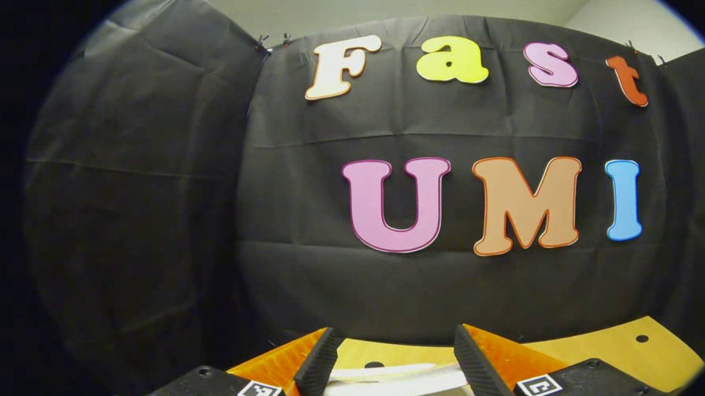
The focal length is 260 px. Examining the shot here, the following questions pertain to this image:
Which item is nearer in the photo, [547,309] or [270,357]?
[270,357]

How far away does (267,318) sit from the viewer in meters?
0.817

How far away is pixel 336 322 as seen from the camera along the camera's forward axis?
2.459 ft

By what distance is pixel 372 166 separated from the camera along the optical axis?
2.363 feet

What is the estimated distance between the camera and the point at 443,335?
638 millimetres

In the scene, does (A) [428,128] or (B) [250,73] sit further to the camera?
(B) [250,73]

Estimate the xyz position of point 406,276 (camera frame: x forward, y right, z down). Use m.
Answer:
(0.678, 0.154, 0.261)

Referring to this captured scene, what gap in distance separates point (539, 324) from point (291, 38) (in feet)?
5.148

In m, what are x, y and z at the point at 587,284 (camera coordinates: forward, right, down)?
(0.469, 0.718, 0.304)

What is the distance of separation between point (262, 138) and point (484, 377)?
921 mm

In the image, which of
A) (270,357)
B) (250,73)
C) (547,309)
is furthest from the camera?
(250,73)

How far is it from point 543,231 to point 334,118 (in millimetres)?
747

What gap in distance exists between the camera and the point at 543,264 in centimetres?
53.5

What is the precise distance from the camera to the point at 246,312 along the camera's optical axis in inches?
30.42

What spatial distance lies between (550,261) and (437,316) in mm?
393

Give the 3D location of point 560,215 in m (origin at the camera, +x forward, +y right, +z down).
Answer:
(0.514, 0.573, 0.048)

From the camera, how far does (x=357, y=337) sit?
28.76 inches

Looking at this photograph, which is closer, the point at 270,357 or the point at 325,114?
the point at 270,357

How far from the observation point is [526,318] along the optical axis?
547 mm

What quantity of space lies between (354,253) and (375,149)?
13.94 inches

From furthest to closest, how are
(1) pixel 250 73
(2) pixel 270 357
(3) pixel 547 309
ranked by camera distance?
(1) pixel 250 73
(3) pixel 547 309
(2) pixel 270 357

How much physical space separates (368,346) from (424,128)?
78.6 centimetres

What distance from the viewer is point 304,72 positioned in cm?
81.5
